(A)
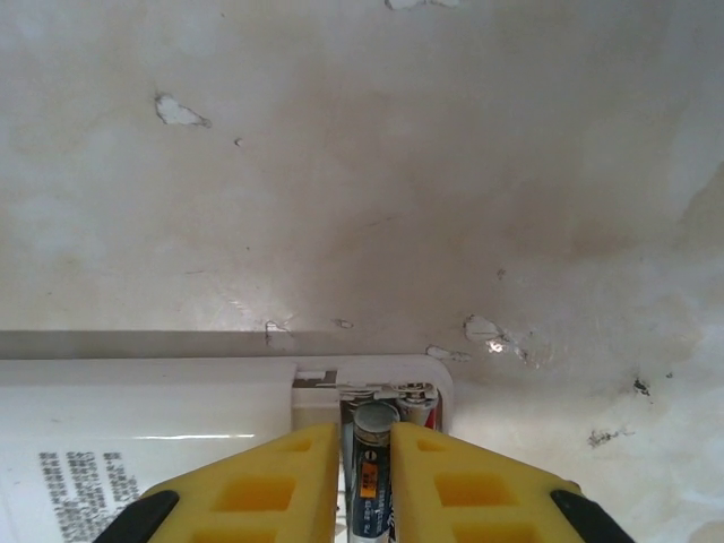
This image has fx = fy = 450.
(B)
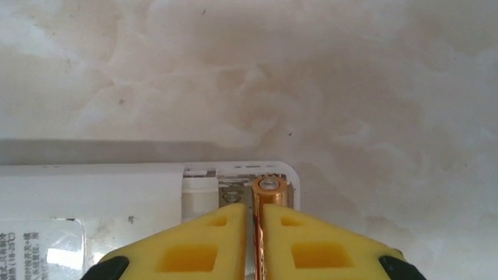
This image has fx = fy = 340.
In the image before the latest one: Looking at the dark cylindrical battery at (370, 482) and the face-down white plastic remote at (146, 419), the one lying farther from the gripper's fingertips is the face-down white plastic remote.
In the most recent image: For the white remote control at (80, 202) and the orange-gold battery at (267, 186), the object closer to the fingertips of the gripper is the orange-gold battery.
